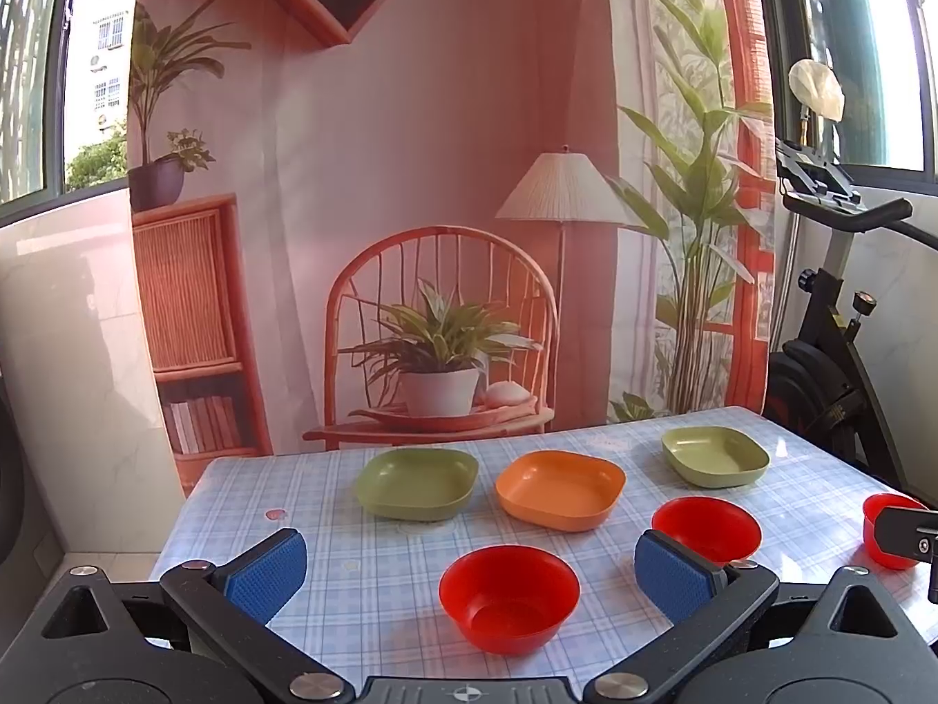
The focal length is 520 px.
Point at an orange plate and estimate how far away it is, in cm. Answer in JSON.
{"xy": [552, 488], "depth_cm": 64.9}
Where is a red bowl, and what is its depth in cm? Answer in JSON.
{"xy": [510, 597], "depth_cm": 45.7}
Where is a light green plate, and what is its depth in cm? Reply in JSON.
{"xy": [710, 457], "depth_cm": 70.8}
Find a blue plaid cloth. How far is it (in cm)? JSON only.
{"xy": [365, 613], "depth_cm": 45.7}
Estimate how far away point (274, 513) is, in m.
0.61
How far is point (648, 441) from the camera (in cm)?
77.2
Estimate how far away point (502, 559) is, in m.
0.46
